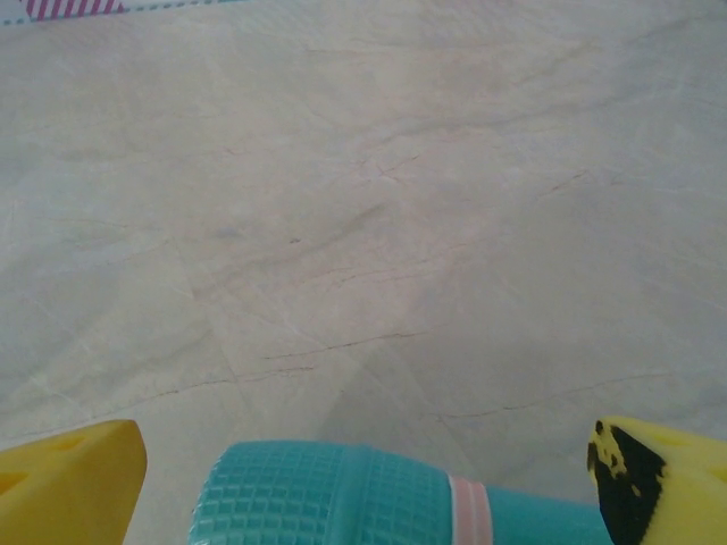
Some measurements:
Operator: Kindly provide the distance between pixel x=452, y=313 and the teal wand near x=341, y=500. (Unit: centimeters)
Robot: Close to 9cm.
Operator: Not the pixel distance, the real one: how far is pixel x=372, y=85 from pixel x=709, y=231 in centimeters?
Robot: Straight line: 19cm.
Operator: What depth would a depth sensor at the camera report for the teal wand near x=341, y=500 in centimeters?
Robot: Somewhere near 10cm.
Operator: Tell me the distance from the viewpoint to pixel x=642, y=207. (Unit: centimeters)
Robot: Maybe 20cm.
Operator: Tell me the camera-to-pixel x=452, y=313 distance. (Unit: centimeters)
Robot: The camera is 18cm from pixel x=452, y=313.
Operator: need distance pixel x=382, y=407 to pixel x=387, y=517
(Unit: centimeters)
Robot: 6cm or so.
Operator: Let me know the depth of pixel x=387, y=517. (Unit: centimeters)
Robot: 10cm or so.
